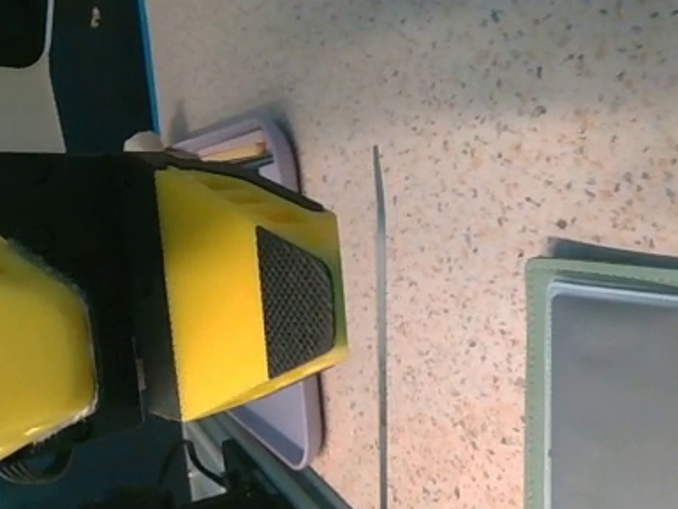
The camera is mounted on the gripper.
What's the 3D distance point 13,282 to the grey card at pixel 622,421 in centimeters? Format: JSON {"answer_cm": 16.5}
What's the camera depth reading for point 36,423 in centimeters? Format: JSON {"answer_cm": 8.6}
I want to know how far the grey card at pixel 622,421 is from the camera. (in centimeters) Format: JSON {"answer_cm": 18.9}
